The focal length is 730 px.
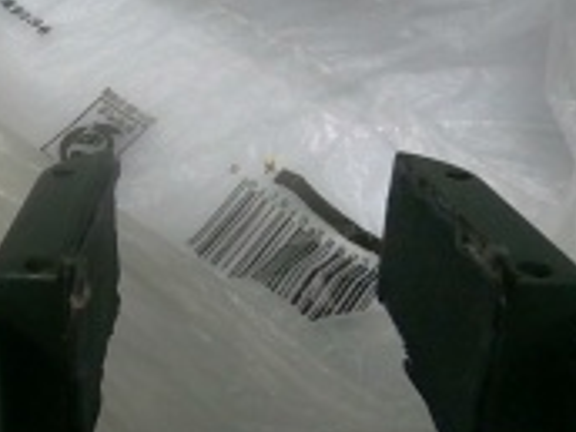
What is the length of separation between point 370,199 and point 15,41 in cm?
9.1

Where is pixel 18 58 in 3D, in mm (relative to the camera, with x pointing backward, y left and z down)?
(-164, 64, -37)

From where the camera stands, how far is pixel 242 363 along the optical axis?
118 millimetres

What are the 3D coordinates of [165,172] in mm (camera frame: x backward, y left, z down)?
(-155, 27, -9)

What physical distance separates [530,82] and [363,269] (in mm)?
80

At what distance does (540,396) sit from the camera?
80mm

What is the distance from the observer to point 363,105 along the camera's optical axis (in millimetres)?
176

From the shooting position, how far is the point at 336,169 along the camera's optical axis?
16.4 cm

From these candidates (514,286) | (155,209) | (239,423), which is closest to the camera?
(514,286)

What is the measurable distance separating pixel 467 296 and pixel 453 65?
11.8 centimetres

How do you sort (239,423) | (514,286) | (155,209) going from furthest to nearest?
(155,209)
(239,423)
(514,286)

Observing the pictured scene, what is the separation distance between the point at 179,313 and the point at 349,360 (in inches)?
1.16

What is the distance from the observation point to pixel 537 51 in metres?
0.19

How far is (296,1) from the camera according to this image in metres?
0.20

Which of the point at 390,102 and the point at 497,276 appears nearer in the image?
the point at 497,276

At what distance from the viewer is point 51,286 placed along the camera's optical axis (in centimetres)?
7.0

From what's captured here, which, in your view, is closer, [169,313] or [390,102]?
[169,313]

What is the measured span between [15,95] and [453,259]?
0.11 m

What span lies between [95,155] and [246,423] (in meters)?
0.05

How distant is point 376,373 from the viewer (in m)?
0.12

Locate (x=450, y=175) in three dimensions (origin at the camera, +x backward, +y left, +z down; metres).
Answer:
(-0.099, -0.021, -0.005)

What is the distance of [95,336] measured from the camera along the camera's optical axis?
0.265 ft

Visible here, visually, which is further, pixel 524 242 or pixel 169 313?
pixel 169 313
